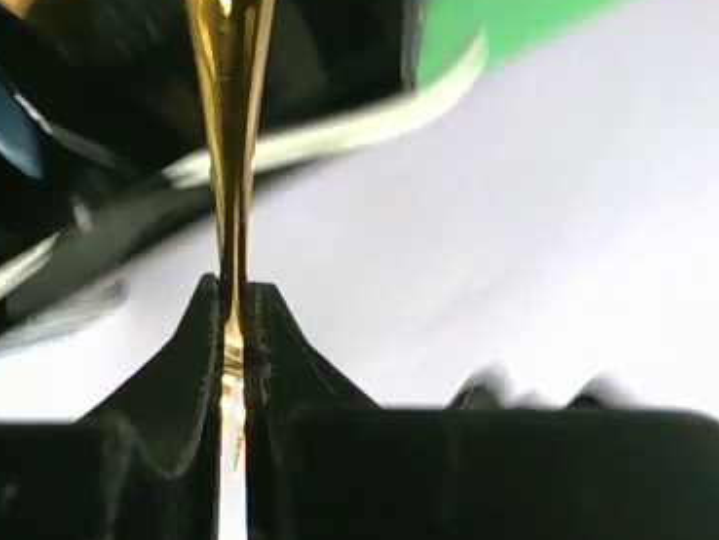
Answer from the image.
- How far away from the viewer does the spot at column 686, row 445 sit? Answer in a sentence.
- Along the camera's viewing axis, the spot at column 686, row 445 is 37mm out.
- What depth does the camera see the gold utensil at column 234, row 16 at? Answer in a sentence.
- The gold utensil at column 234, row 16 is at a depth of 112mm.
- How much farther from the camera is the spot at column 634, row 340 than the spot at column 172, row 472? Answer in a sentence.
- Along the optical axis, the spot at column 634, row 340 is offset behind the spot at column 172, row 472 by 634mm.
